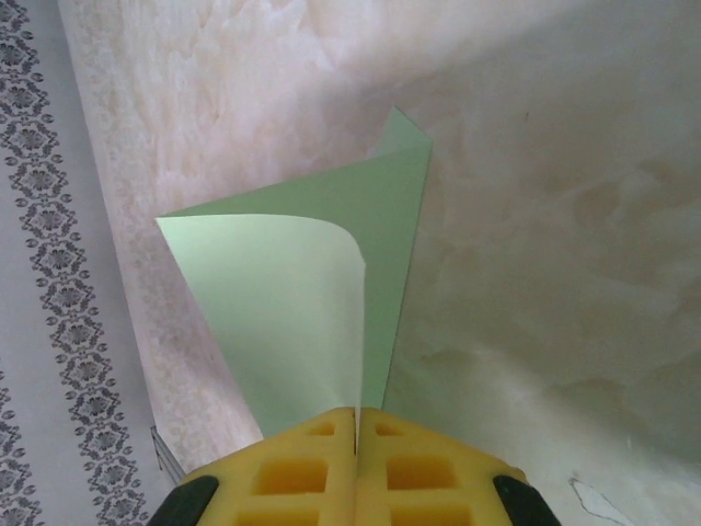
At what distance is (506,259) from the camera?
10.2 cm

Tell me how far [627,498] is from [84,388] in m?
0.758

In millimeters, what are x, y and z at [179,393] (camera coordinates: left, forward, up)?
(185, 463, -136)

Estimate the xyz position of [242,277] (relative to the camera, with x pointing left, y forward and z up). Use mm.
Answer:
(30, 120, -3)

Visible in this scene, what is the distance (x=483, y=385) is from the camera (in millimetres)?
116

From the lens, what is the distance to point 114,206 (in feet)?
1.816

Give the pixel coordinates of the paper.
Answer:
[285, 318]

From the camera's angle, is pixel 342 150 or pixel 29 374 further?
pixel 29 374

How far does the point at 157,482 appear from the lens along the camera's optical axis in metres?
0.728

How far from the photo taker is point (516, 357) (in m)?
0.106

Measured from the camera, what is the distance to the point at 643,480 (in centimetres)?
8.7

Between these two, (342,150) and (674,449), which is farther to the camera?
(342,150)

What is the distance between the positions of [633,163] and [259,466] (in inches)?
3.27

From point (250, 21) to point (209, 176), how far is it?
9.8 cm

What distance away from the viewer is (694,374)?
0.249 feet

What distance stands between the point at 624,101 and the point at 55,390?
30.82 inches

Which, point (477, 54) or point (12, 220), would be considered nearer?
point (477, 54)

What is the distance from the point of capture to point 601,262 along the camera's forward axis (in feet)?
0.278
